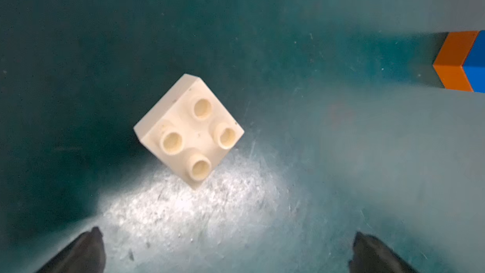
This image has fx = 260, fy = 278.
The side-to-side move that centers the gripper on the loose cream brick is 1.6 cm left.
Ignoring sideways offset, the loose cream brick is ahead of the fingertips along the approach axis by 2.3 cm.
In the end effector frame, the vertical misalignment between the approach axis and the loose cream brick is 3.4 cm up.
